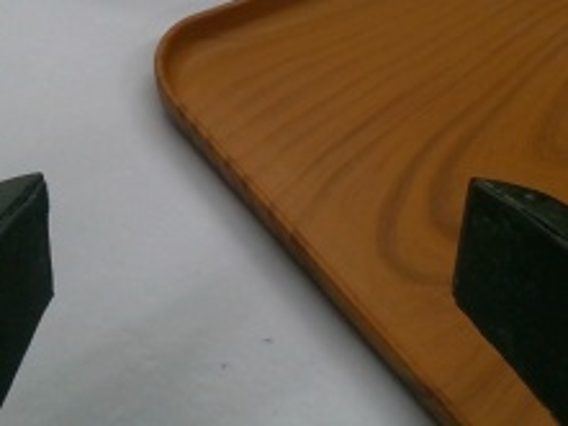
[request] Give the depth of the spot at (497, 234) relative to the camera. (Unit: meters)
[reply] About 0.095 m.
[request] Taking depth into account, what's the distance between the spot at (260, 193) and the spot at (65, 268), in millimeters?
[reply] About 64 mm.
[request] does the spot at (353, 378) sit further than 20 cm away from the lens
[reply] No.
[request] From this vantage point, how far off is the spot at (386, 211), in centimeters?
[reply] About 19.8 cm.
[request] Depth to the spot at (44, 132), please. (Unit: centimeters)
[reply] About 18.0 cm.
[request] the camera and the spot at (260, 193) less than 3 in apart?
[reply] No.
